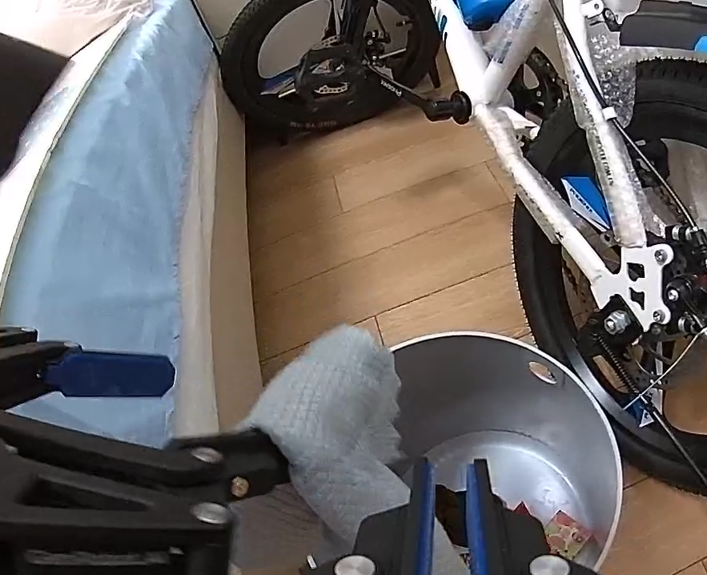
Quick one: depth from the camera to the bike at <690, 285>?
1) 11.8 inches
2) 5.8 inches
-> 1
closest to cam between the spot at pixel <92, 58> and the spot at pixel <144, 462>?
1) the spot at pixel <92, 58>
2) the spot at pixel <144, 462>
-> 2
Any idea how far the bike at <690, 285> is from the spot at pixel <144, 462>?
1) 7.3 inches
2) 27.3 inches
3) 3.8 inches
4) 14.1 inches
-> 4
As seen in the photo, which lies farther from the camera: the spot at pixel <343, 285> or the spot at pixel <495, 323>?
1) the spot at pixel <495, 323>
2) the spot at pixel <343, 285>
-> 2
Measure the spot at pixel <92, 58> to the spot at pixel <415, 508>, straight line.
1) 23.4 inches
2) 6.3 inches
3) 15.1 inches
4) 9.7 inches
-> 1
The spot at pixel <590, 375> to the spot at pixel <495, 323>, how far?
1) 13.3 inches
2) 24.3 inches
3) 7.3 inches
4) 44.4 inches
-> 3
